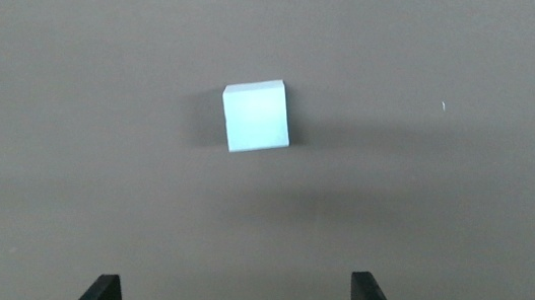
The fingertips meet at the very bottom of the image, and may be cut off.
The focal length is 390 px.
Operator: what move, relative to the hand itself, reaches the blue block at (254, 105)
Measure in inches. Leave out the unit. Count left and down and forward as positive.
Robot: -0.1, -3.4, 8.6
